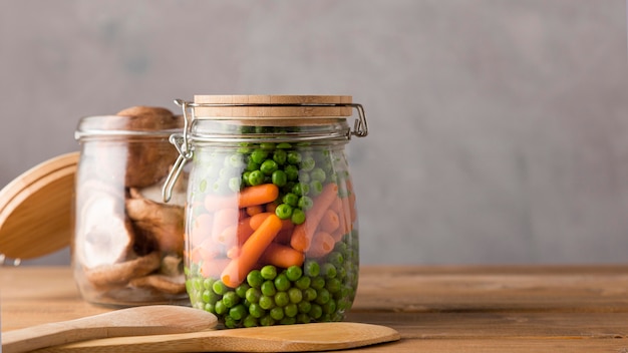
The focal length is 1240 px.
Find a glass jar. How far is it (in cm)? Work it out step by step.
Pixel: (269, 208)
Opposite edges: (261, 95), (277, 322)
Size in pixels = √((277 − 261)² + (322 − 95)²) = 228 px
Physical size ≈ 12.8 cm
Distance = focal length × physical size ÷ size in pixels = 1240 × 12.8 ÷ 228 = 69.6 cm
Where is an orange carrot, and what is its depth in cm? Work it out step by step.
Pixel: (251, 252)
Opposite edges: (226, 284), (278, 217)
Size in pixels = √((278 − 226)² + (284 − 217)²) = 85 px
Physical size ≈ 4.7 cm
Distance = focal length × physical size ÷ size in pixels = 1240 × 4.7 ÷ 85 = 68.6 cm
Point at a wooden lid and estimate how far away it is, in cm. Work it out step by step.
Pixel: (274, 111)
Opposite edges: (196, 107), (350, 105)
Size in pixels = √((350 − 196)² + (107 − 105)²) = 154 px
Physical size ≈ 8.7 cm
Distance = focal length × physical size ÷ size in pixels = 1240 × 8.7 ÷ 154 = 70.1 cm
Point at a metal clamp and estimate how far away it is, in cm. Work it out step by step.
Pixel: (190, 117)
Opposite edges: (172, 143), (360, 105)
Size in pixels = √((360 − 172)² + (143 − 105)²) = 192 px
Physical size ≈ 11.8 cm
Distance = focal length × physical size ÷ size in pixels = 1240 × 11.8 ÷ 192 = 76.2 cm
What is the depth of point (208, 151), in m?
0.72
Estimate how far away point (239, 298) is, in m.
0.70
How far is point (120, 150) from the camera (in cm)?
78.8
